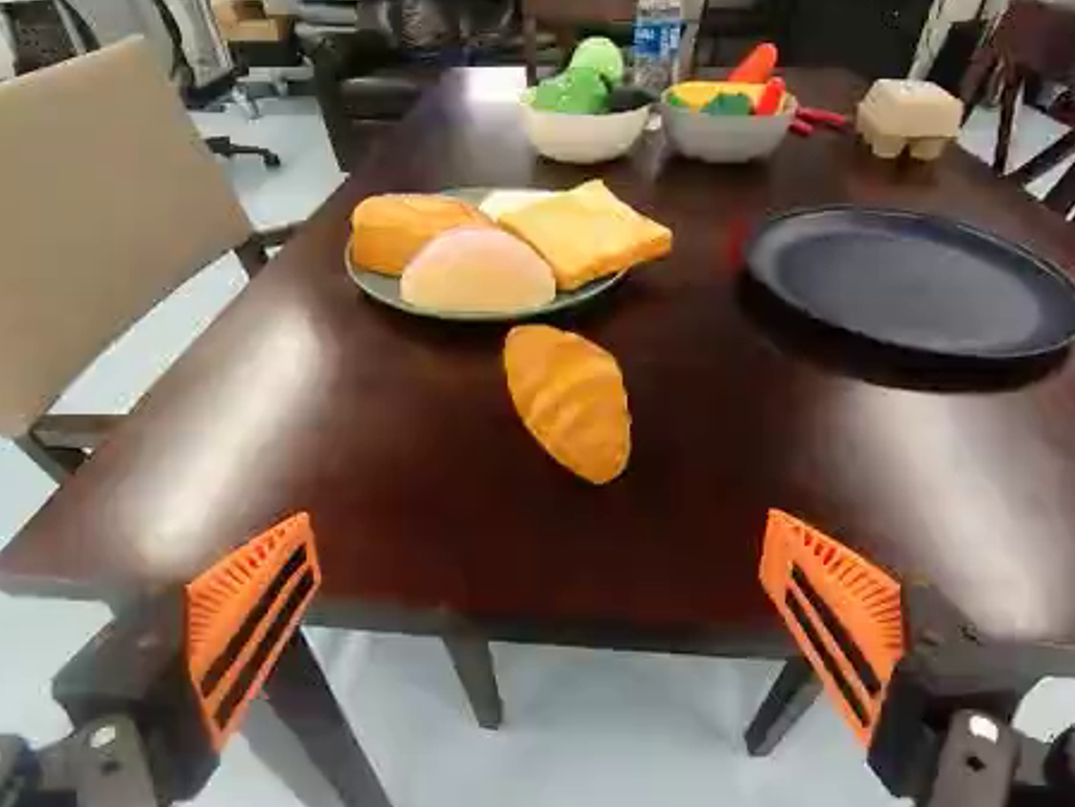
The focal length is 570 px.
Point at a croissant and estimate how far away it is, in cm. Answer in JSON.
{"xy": [568, 403], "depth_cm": 31.8}
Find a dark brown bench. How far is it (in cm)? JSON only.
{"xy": [781, 489], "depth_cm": 31.5}
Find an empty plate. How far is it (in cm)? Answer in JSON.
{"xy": [918, 281], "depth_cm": 48.8}
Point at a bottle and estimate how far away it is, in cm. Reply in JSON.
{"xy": [659, 25], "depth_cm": 74.3}
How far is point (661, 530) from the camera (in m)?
0.296
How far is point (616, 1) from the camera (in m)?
1.039
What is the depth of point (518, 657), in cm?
99.9
